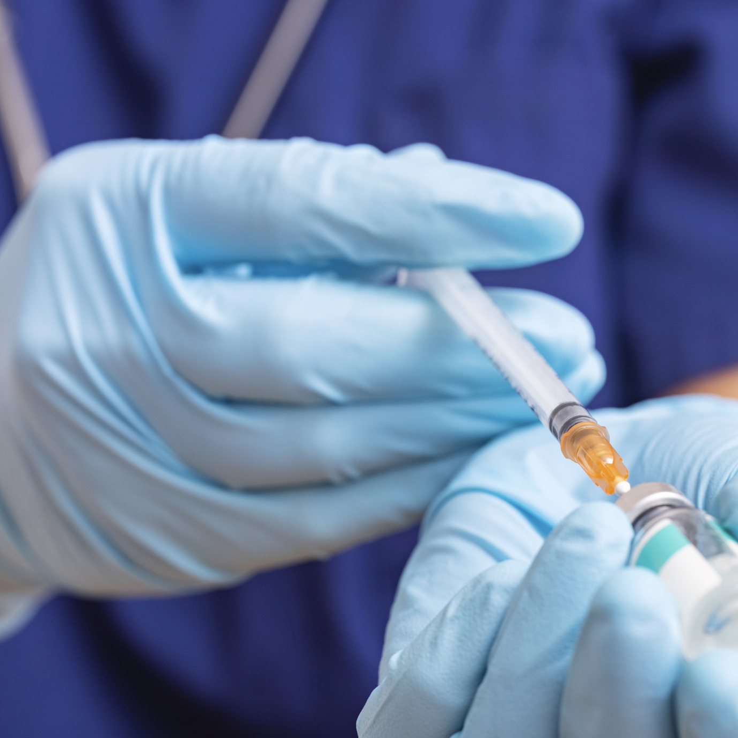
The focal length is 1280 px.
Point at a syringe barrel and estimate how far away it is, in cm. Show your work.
Position in the image: (502, 345)
Opposite edges: (432, 270), (575, 422)
Size in the image = sqrt((575 - 432)**2 + (422 - 270)**2) = 209 px
Actual size ~ 4.3 cm
Depth = focal length * actual size / size in the image = 1280 * 4.3 / 209 = 26.3 cm
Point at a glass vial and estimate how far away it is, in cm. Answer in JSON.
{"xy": [706, 576], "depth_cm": 18.9}
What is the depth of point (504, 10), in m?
0.38
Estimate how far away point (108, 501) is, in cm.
31.2
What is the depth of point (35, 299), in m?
0.31
